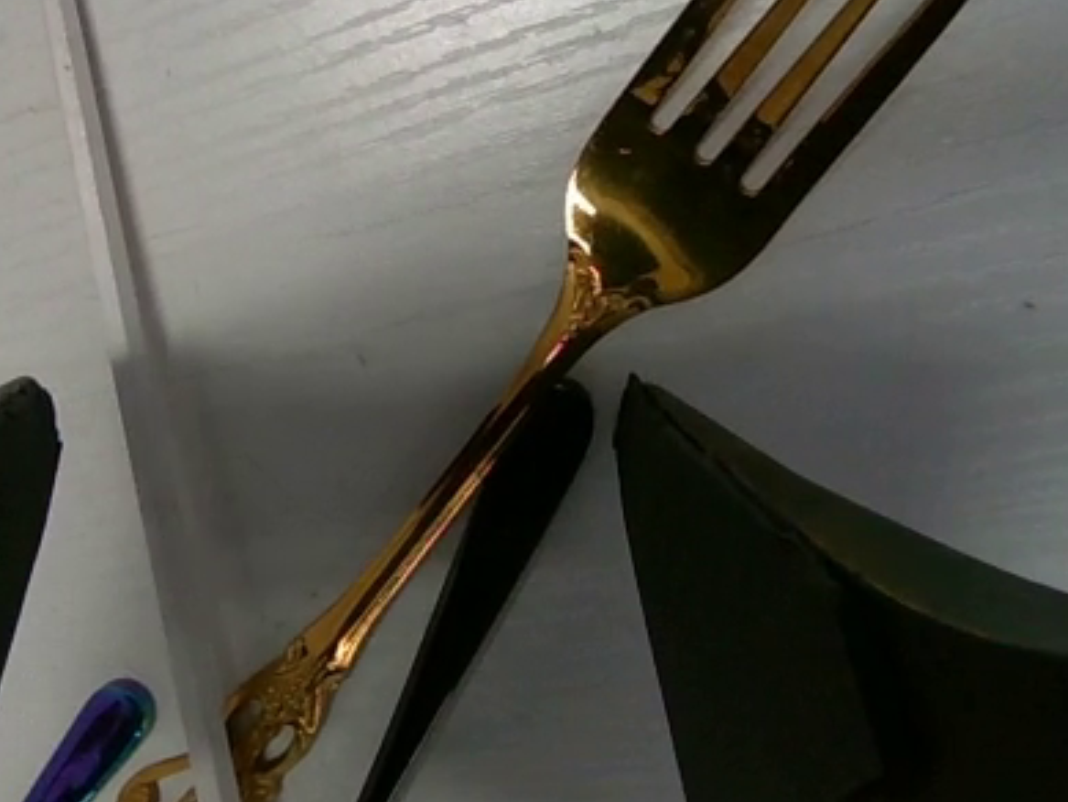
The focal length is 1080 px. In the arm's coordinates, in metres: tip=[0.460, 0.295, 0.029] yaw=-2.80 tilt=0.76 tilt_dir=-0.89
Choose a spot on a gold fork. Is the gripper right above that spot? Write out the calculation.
Gold fork: pixel (665, 218)
Where the gripper would land: (364, 388)
Offset right in the image ≈ 0.042 m
Offset up in the image ≈ 0.026 m
Image right, in the arm's axes = (cos(yaw), sin(yaw)) = (cos(-2.80), sin(-2.80)) = (-0.942, -0.335)
Image up, in the arm's axes = (-sin(yaw), cos(yaw)) = (0.335, -0.942)
Move = offset right · image right + offset up · image up = 0.042 · (-0.942, -0.335) + 0.026 · (0.335, -0.942) = (-0.031, -0.039) m
Target = tip + move = (0.460, 0.295) + (-0.031, -0.039) = (0.429, 0.256) m
Length of the move = √((-0.031)² + (-0.039)²) = 0.050 m
Lined up (within 0.02 m)? 0.050 ≥ 0.02, so no
